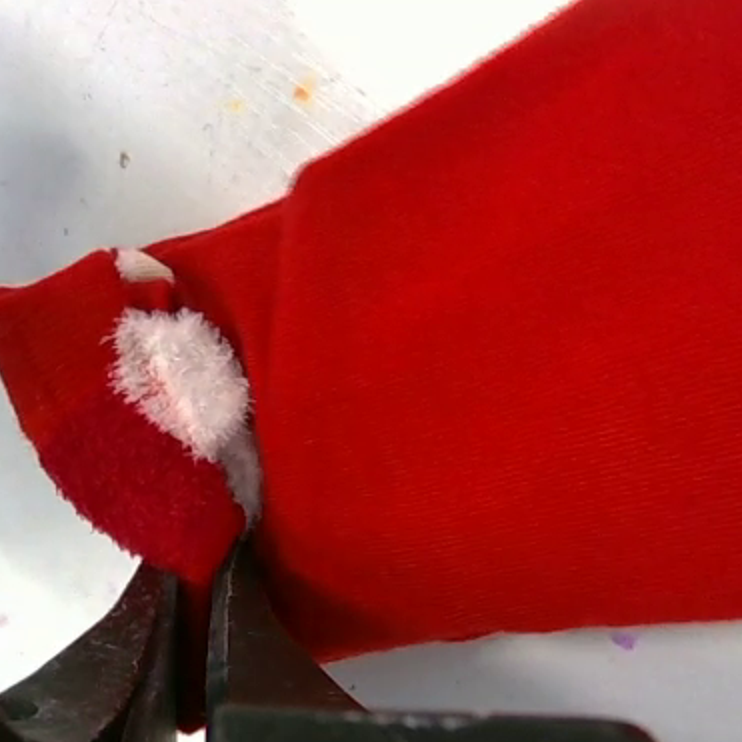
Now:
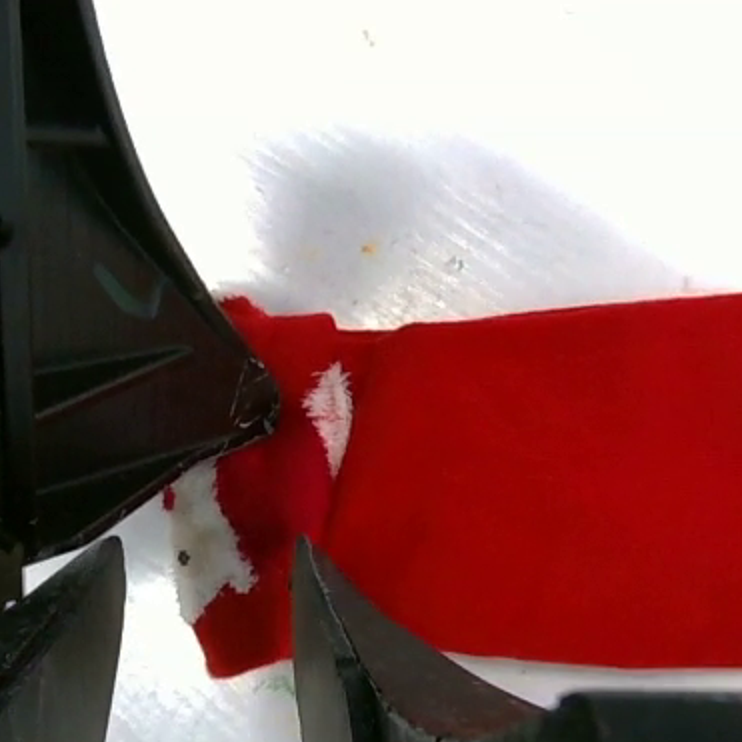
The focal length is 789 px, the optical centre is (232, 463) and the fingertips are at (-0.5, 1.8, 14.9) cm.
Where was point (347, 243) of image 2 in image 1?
[276, 81]
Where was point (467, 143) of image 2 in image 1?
out of view
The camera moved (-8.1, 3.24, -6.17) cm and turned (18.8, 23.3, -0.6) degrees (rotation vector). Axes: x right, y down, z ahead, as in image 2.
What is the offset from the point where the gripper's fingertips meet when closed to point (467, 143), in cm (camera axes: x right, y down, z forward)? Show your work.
Same point in image 1: out of view, so can't triangulate
Estimated depth ≈ 19.0 cm
Right of the camera = (x - centre x) · depth / focal length = (467 - 232) · 19.0 / 789 = 5.7 cm
Down from the camera = (y - centre y) · depth / focal length = (143 - 463) · 19.0 / 789 = -7.7 cm
From the fingertips = (right, down, depth) - fingertips = (5.7, -7.7, 19.0) - (-0.5, 1.8, 14.9) = (6.2, -9.5, 4.1) cm
Between the fingers? no
